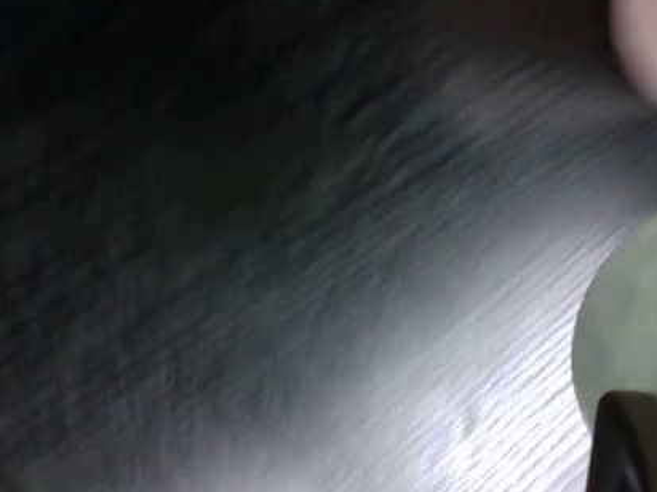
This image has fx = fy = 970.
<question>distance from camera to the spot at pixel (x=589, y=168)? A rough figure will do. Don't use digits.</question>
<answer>eleven inches</answer>
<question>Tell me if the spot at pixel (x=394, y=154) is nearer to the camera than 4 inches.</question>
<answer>nope</answer>
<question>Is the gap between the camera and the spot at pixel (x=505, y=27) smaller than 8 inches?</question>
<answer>nope</answer>
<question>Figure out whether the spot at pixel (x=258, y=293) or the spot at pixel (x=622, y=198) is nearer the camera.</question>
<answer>the spot at pixel (x=258, y=293)</answer>
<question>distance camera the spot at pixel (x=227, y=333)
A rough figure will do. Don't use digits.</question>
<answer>ten inches</answer>
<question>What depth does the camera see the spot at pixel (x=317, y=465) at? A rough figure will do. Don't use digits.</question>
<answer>ten inches</answer>
